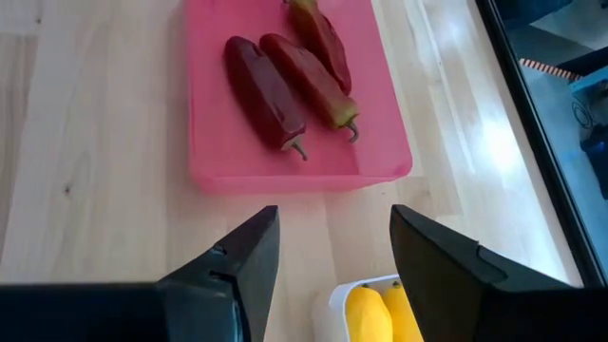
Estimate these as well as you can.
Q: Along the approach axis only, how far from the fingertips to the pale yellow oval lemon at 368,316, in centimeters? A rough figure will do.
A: 8 cm
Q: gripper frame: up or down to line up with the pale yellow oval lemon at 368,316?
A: down
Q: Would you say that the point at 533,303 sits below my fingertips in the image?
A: yes
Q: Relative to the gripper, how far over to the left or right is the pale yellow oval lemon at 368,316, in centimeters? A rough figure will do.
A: 4 cm to the right
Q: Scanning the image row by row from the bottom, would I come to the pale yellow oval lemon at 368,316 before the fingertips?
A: yes
